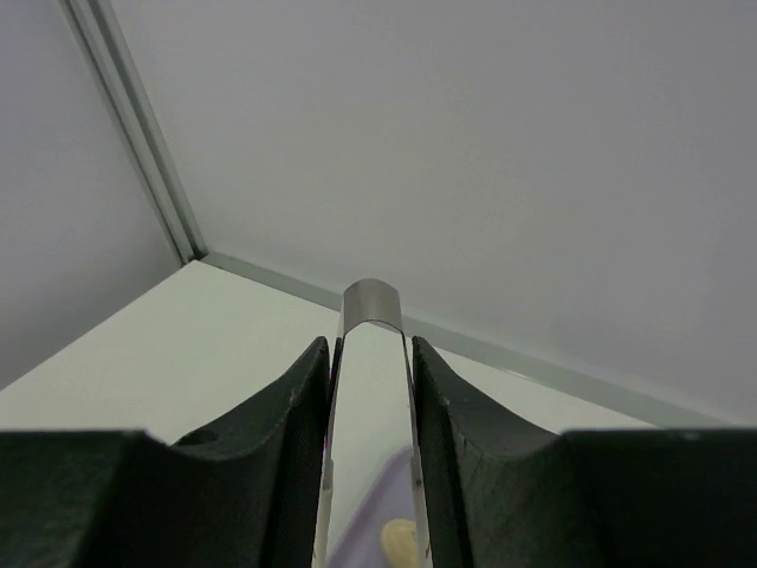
In the left-right direction, the lilac tray at x=387, y=502 is displaced from the claw by 0.8 cm to the right.
